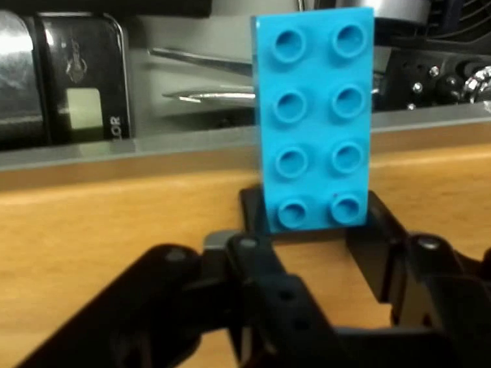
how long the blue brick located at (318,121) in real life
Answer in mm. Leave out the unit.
65
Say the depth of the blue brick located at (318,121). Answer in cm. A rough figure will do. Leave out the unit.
14
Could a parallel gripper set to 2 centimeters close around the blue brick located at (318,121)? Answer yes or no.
no
